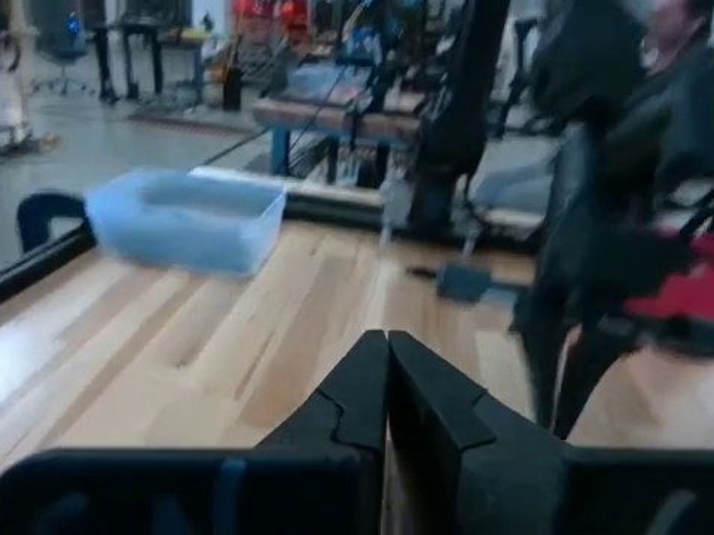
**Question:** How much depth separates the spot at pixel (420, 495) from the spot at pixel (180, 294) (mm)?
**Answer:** 379 millimetres

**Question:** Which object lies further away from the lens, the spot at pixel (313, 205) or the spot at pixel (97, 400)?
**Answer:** the spot at pixel (313, 205)

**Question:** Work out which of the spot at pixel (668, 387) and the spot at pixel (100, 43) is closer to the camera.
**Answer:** the spot at pixel (668, 387)

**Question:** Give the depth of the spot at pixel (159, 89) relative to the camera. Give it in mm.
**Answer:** 5097 millimetres

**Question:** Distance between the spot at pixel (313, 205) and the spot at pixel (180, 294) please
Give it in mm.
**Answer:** 273 millimetres

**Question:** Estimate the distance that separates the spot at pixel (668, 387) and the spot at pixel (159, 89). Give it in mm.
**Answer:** 5619 millimetres

